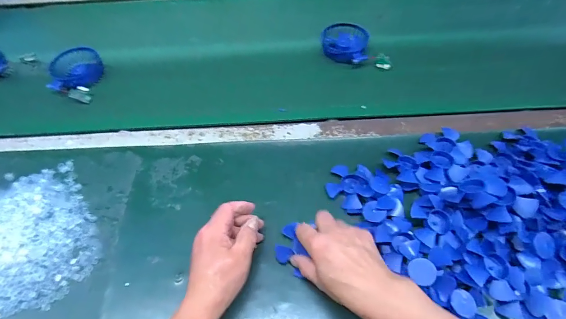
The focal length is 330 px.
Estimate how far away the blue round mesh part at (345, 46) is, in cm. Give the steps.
Opposite edges: (321, 42), (368, 42)
True span ≈ 9.1 cm
Span in the image = 368 - 321 = 47 px
Depth = focal length * true span / span in the image = 330 * 9.1 / 47 = 63.9 cm
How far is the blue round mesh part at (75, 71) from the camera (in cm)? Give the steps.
Opposite edges: (48, 68), (104, 68)
True span ≈ 10.5 cm
Span in the image = 104 - 48 = 56 px
Depth = focal length * true span / span in the image = 330 * 10.5 / 56 = 61.9 cm
